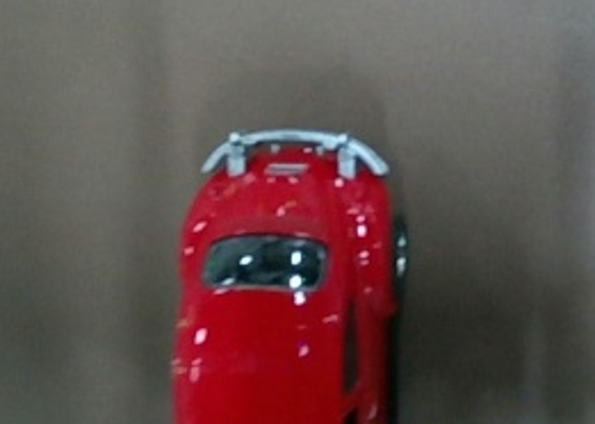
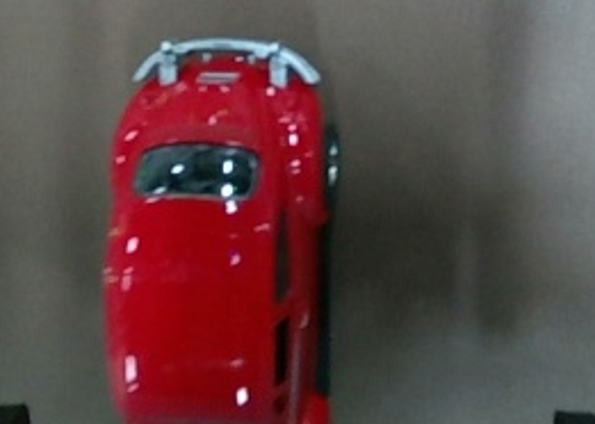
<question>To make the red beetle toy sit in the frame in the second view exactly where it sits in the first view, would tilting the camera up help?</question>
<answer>yes</answer>
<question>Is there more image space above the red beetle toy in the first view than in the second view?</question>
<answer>yes</answer>
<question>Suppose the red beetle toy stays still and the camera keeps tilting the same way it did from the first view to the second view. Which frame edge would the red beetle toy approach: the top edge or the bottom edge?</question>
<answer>the top edge</answer>
